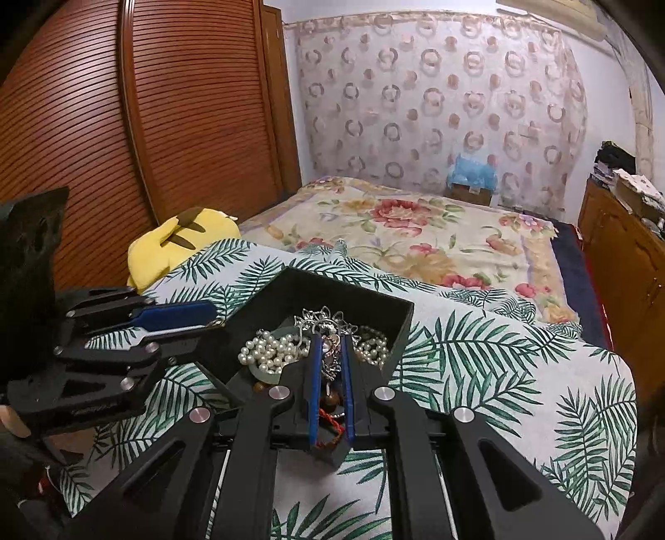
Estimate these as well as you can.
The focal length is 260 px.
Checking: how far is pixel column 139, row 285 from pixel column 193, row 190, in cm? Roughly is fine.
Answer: 53
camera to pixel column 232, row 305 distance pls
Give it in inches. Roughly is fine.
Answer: 12
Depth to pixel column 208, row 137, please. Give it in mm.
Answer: 838
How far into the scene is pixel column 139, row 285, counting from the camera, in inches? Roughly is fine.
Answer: 19
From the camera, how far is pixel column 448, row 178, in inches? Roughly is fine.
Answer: 68
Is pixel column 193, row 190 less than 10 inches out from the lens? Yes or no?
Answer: No.
